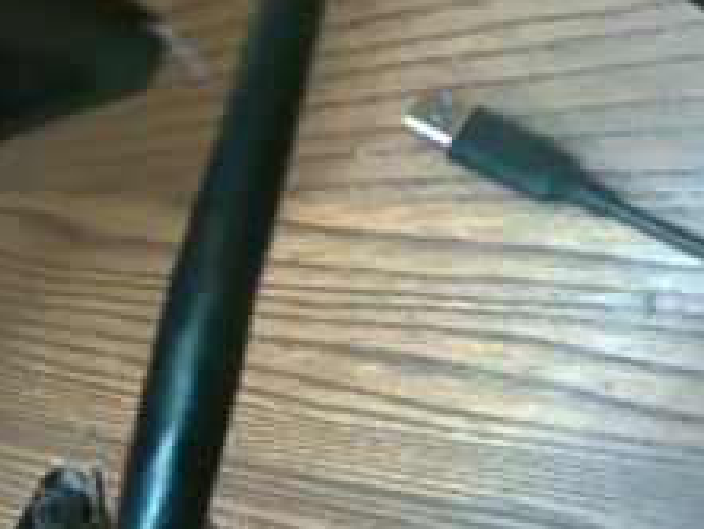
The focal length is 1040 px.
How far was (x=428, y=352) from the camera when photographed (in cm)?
27.3

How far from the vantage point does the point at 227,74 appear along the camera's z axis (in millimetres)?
299

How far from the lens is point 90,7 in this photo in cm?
19.8

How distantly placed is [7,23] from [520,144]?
0.13 metres

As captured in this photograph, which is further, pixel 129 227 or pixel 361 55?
pixel 129 227

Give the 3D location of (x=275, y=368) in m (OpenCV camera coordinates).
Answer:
(-0.022, 0.028, 0.291)

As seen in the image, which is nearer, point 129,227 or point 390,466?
point 390,466

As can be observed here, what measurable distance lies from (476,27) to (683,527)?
0.12m

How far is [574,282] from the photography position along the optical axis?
0.26m

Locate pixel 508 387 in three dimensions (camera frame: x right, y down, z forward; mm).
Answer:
(36, 29, 265)

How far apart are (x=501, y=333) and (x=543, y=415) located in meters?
0.02

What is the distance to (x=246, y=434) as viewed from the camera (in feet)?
0.97

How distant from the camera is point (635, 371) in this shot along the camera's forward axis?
0.25m

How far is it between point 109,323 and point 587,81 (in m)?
0.15

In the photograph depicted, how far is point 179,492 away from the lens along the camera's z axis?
0.226 ft

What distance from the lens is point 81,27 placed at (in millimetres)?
195

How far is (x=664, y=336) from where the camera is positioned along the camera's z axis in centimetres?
25.1

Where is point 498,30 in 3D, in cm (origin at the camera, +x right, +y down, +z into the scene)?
(3.6, -5.9, 26.6)

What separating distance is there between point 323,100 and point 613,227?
8.2 cm
